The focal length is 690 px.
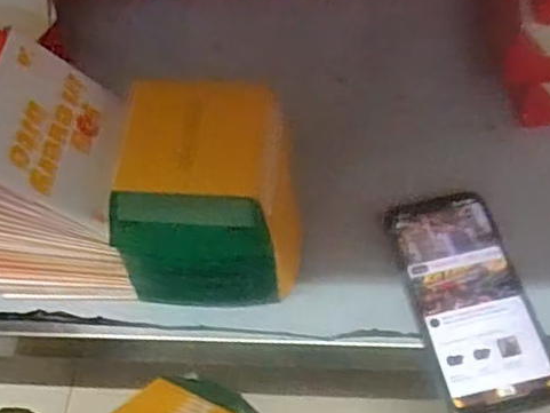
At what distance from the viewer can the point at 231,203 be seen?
426mm

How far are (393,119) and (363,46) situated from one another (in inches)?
7.66

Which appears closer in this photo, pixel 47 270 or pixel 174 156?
pixel 174 156

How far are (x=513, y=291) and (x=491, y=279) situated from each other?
18 mm

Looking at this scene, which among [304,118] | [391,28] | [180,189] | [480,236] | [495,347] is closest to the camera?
[180,189]

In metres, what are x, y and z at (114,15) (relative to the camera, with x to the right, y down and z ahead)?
(-0.160, -0.191, 0.699)

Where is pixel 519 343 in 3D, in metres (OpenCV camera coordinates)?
(0.170, 0.095, 0.476)

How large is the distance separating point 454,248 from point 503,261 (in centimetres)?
3.7

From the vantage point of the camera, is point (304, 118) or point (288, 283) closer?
point (288, 283)

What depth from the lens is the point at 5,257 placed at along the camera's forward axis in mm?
495

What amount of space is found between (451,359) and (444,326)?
24mm

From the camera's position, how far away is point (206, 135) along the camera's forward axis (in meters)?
0.44

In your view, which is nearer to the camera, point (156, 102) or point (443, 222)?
point (156, 102)

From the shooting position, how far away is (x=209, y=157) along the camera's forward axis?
1.422ft

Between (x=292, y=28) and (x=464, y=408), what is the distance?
45.4 centimetres

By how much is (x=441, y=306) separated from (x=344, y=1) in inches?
15.45

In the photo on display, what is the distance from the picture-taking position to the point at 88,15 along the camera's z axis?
2.268 feet

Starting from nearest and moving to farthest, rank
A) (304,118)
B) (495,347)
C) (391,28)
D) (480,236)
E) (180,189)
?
(180,189) → (495,347) → (480,236) → (304,118) → (391,28)

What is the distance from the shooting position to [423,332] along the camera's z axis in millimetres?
493

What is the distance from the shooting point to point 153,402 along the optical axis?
1.052ft

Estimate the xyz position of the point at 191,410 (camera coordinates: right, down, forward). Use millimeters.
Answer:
(-39, 96, 326)

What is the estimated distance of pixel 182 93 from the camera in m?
0.45

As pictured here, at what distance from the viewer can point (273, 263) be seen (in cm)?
46.3
